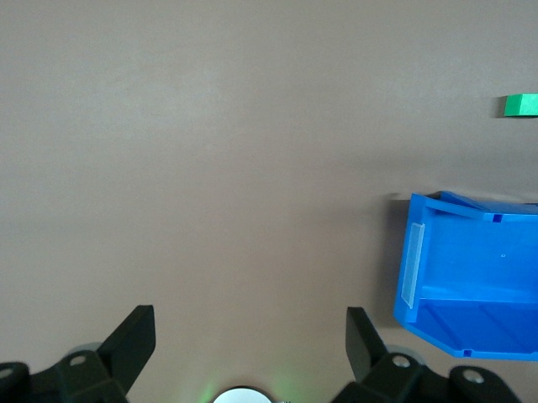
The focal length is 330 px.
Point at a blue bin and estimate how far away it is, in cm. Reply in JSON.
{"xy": [467, 294], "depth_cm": 63.6}
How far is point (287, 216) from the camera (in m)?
0.610
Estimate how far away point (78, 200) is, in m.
0.615
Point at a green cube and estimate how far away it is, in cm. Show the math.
Location: (519, 104)
Endpoints: (521, 94), (521, 115)
Size in the image = 115 - 94 = 21 px
Actual size ~ 3.3 cm
Distance = focal length * actual size / size in the image = 330 * 3.3 / 21 = 51.9 cm
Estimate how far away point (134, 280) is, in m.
0.649
